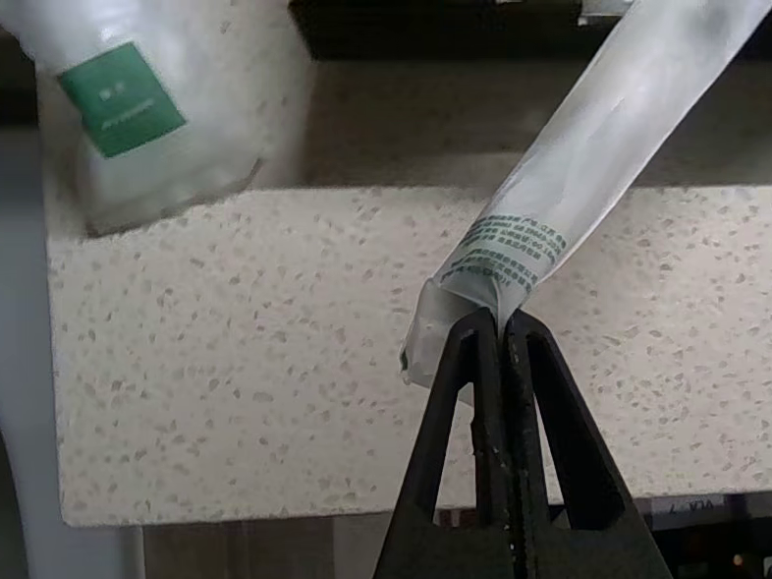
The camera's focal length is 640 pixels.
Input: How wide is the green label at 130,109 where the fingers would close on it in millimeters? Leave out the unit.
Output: 27
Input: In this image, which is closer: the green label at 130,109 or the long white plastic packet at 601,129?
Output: long white plastic packet
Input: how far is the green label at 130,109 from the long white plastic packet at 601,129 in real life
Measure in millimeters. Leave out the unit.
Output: 151
